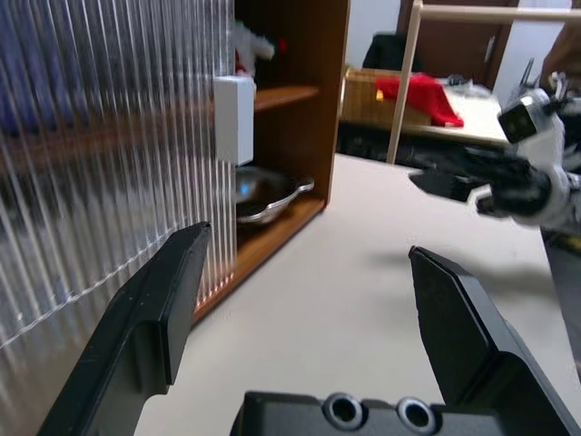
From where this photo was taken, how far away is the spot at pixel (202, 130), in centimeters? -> 24.4 centimeters
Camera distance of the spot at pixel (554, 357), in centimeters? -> 30.1 centimeters
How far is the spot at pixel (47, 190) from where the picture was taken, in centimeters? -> 16.4 centimeters
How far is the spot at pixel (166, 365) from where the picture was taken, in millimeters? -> 73 millimeters
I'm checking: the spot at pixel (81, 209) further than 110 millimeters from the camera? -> Yes
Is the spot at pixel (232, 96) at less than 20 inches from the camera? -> Yes
